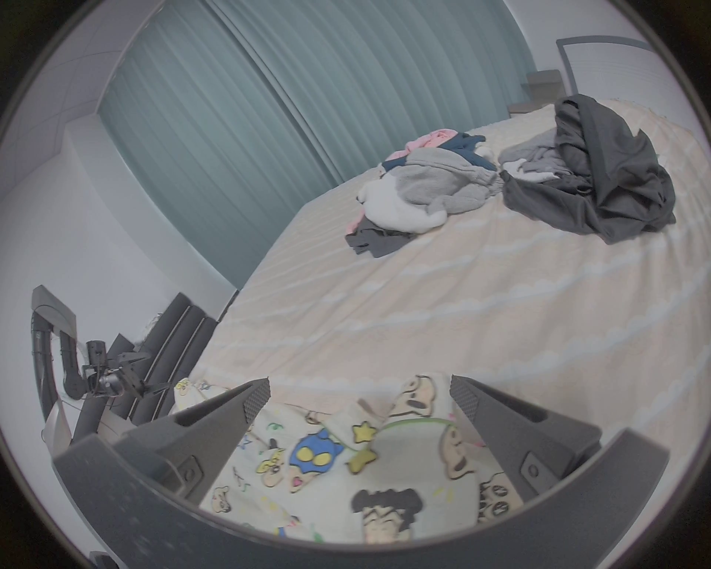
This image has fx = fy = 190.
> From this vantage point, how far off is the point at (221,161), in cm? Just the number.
114.2
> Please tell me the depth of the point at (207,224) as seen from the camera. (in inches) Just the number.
58.6
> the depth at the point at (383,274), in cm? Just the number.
29.4
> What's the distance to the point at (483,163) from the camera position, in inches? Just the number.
11.3
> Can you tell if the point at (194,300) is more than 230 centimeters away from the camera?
no
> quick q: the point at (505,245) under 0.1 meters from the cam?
no
